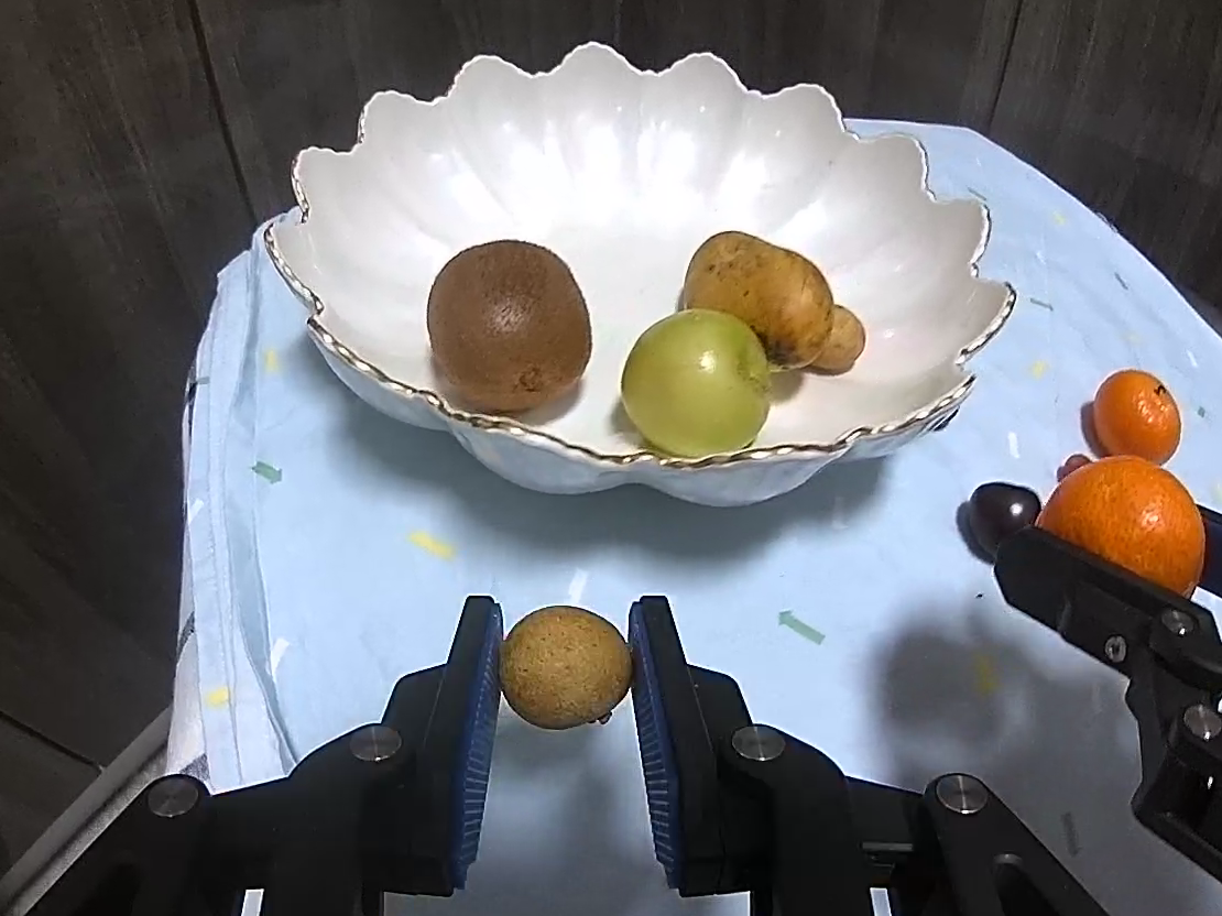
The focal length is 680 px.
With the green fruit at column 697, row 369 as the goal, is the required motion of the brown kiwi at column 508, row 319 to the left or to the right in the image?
right
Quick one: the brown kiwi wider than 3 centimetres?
Yes
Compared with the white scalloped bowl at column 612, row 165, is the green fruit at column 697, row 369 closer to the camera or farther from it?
closer
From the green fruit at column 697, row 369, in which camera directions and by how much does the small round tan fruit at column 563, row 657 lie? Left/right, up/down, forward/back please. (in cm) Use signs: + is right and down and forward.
-4.0, +5.7, -9.2
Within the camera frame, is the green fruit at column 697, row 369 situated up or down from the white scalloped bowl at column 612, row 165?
down
